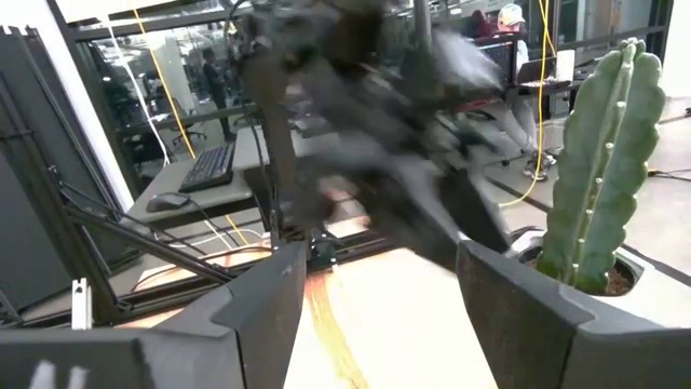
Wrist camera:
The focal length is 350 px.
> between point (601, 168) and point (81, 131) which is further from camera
Point (81, 131)
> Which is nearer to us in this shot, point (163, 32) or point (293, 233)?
Point (293, 233)
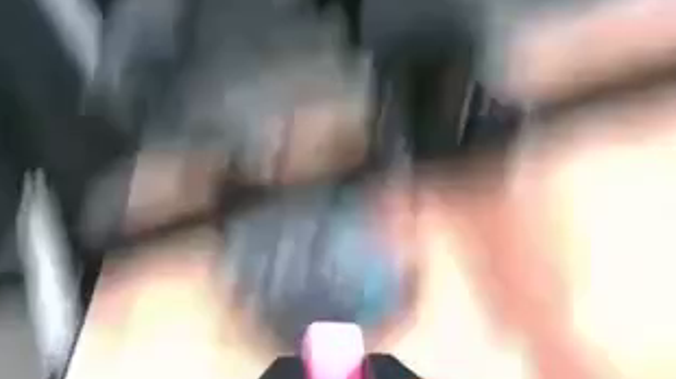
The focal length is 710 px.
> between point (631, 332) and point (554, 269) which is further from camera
Point (554, 269)
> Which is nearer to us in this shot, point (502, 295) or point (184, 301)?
Point (502, 295)
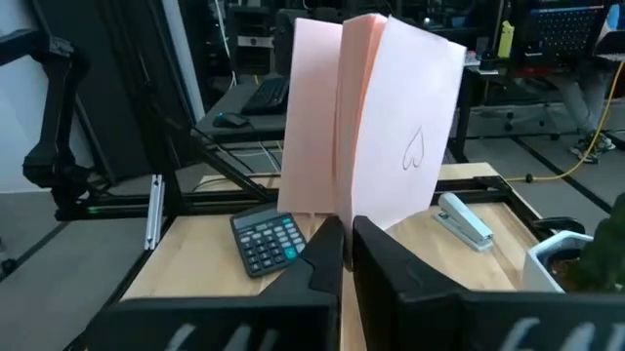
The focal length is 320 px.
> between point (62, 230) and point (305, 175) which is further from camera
Point (62, 230)
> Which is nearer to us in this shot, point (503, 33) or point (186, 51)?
Point (503, 33)
